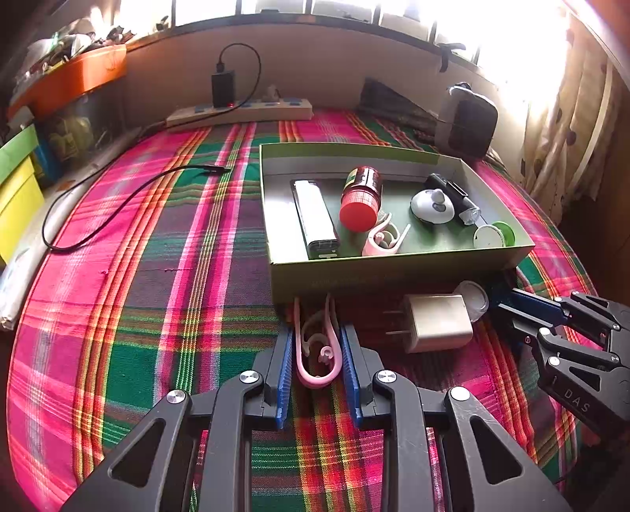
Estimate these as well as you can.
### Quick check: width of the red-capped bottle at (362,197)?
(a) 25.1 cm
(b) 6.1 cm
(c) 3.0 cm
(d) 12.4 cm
c

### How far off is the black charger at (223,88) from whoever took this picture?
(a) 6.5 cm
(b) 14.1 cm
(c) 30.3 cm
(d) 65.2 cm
c

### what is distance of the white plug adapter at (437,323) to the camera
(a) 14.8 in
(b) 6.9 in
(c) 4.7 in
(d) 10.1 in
c

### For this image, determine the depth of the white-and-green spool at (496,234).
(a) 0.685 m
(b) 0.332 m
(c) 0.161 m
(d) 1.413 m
c

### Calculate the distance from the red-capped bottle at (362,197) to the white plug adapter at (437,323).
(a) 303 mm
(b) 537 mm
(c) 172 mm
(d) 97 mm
d

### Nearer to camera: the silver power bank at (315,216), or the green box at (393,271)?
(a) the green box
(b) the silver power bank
a

